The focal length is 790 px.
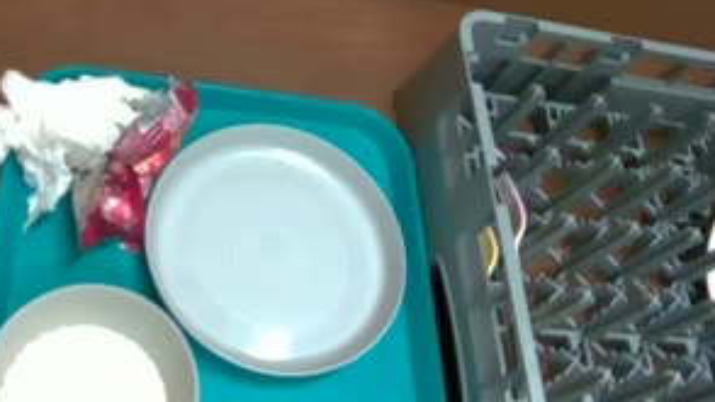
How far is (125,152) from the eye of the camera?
19.50 inches

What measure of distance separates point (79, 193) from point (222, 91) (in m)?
0.146

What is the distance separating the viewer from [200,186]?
0.556 meters

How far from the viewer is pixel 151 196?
0.521m

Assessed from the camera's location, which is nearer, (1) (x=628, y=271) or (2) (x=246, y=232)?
(2) (x=246, y=232)

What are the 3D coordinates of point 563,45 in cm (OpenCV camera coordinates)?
(16.0, -12.4, 64.2)

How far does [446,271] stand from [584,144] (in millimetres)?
208

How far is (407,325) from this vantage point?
575 millimetres

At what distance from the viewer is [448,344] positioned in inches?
22.14

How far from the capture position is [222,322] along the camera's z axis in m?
0.519

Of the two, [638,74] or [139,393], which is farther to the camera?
[638,74]

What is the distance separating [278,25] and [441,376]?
1.030 feet

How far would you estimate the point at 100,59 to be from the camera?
58.3 centimetres

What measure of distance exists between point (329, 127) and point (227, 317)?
0.182 m

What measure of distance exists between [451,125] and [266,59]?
0.164 metres

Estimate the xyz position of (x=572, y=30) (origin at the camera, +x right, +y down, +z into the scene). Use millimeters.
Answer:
(165, -133, 633)

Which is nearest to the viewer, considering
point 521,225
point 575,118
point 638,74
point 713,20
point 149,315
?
point 149,315

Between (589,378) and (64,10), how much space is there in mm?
460

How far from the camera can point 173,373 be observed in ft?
1.548

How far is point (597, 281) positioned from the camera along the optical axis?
65.3cm

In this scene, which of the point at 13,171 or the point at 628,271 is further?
the point at 628,271

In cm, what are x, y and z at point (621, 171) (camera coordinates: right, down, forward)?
(21.9, -2.5, 69.3)

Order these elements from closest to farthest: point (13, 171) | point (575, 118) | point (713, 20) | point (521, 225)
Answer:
point (13, 171) → point (521, 225) → point (575, 118) → point (713, 20)
